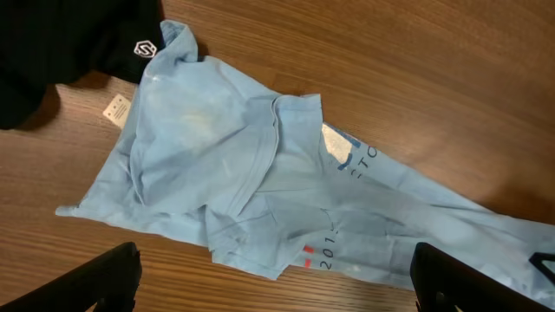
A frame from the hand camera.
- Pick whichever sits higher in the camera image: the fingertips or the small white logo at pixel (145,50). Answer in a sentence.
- In the camera image, the small white logo at pixel (145,50) appears higher than the fingertips.
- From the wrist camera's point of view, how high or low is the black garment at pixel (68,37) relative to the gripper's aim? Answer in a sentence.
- To line the gripper up with the black garment at pixel (68,37) in its own frame, it must move 2.3in up.
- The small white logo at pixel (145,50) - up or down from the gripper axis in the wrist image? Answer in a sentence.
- To aim directly at the small white logo at pixel (145,50), the end effector must shift, in its own camera frame, up.
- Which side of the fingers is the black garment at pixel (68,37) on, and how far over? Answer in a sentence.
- Relative to the jaws, the side-to-side position of the black garment at pixel (68,37) is 6.7in to the left.
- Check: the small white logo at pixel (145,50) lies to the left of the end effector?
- yes
